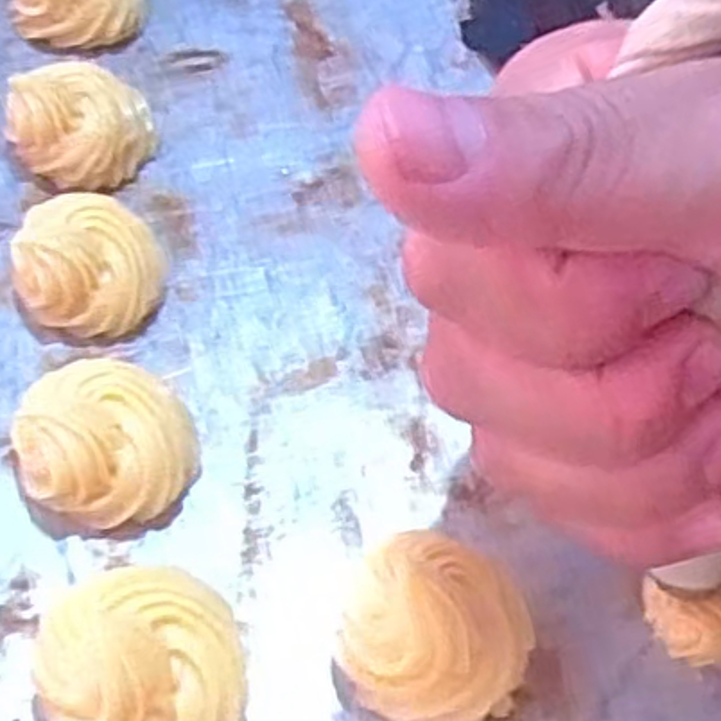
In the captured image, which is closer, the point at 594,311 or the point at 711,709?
the point at 594,311

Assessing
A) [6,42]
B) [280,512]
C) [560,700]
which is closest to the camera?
[560,700]

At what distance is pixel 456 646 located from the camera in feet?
0.668

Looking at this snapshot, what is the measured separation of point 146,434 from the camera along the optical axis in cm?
24.2

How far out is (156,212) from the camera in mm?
308

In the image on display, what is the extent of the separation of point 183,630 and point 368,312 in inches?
4.13

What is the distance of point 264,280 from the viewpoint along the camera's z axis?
0.296 metres

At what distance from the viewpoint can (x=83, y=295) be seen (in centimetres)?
27.2

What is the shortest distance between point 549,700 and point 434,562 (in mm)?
37

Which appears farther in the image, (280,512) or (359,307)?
(359,307)

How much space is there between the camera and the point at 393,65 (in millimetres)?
356

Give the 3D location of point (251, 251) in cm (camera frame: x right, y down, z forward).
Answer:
(-3.0, -3.0, 30.2)

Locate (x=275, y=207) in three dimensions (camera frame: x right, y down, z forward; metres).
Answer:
(-0.024, -0.043, 0.312)

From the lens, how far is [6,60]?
34.8 cm

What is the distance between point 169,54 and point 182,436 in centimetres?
15.9

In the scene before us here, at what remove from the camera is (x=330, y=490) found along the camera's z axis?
25.2cm

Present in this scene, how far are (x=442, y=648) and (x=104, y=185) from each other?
6.83 inches

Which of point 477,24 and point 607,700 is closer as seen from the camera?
point 607,700

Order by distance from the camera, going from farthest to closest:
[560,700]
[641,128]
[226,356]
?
1. [226,356]
2. [560,700]
3. [641,128]

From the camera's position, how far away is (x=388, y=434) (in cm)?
26.3

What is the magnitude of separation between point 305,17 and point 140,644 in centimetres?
23.3

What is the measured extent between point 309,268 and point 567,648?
12.1 cm

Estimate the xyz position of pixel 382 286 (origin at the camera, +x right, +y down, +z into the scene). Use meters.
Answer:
(0.006, -0.020, 0.293)
